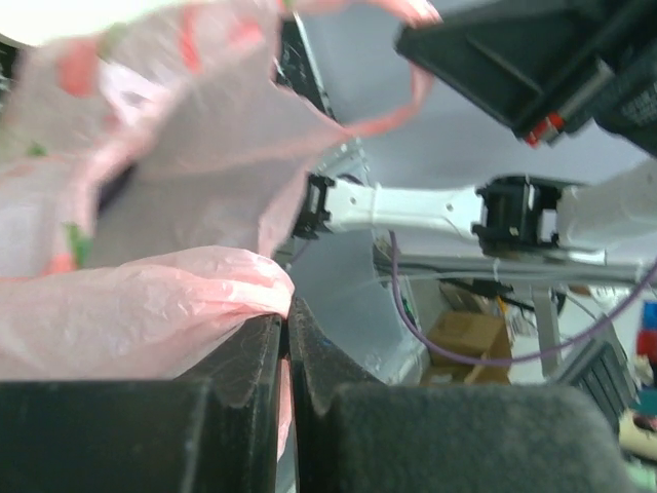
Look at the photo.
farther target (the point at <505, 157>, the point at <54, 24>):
the point at <505, 157>
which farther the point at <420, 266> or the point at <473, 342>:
the point at <473, 342>
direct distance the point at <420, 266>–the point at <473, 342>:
196.4 cm
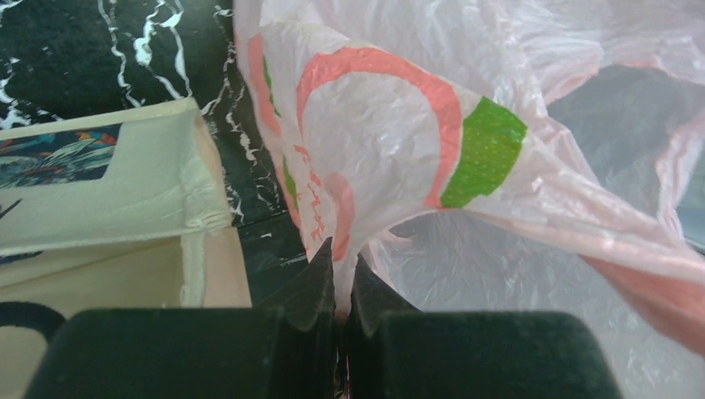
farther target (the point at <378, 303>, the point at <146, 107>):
the point at <146, 107>
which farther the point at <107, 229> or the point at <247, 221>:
the point at <247, 221>
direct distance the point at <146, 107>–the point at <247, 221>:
14.8 cm
